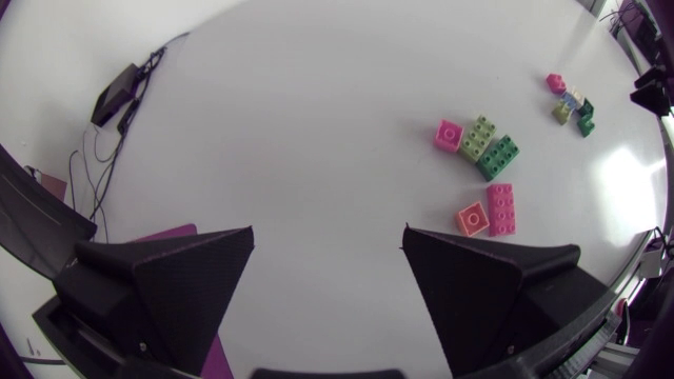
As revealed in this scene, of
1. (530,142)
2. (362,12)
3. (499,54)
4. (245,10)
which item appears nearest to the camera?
(530,142)

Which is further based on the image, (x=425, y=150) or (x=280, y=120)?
(x=280, y=120)

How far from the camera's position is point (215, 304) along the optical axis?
0.074m

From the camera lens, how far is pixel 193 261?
0.209ft

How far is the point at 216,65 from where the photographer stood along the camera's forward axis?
17.30 inches

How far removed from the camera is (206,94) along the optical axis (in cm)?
41.6

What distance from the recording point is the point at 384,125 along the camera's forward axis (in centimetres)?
31.1

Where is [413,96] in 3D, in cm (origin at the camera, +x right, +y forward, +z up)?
(12.5, 31.4, 10.7)

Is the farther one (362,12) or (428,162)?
(362,12)

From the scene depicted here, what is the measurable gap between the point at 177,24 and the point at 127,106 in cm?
28.3

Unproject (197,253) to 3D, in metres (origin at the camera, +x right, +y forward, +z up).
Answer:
(-0.042, 0.067, -0.027)

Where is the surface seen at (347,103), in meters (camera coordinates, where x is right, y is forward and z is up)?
(0.031, 0.334, 0.097)

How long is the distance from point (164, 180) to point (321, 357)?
39.6 cm

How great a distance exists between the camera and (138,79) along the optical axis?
0.523 meters

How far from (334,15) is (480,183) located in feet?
1.317

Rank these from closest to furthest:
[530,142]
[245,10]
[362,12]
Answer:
[530,142], [362,12], [245,10]

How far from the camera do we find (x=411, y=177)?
28.3 centimetres

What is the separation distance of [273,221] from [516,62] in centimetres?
48.4

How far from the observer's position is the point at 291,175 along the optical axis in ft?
1.051

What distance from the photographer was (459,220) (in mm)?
237

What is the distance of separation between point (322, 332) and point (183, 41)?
2.493 ft

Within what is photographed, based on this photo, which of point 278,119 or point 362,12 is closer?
point 278,119

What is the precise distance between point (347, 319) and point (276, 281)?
101 mm
